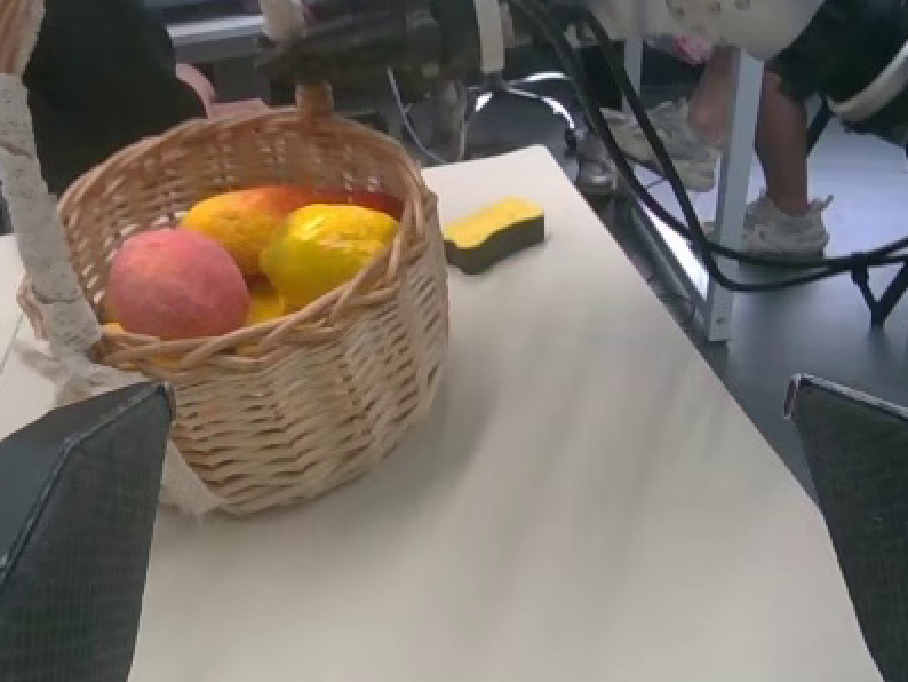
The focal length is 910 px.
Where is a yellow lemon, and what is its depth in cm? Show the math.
Pixel: (325, 243)
Edge pixels: (268, 278), (378, 213)
Span in pixels = √((378 - 268)² + (278 - 213)²) = 128 px
Actual span ≈ 6.2 cm
Distance = focal length · actual span / span in pixels = 910 · 6.2 / 128 = 44.1 cm
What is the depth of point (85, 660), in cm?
7.5
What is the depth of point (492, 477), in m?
0.435
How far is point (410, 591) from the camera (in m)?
0.380
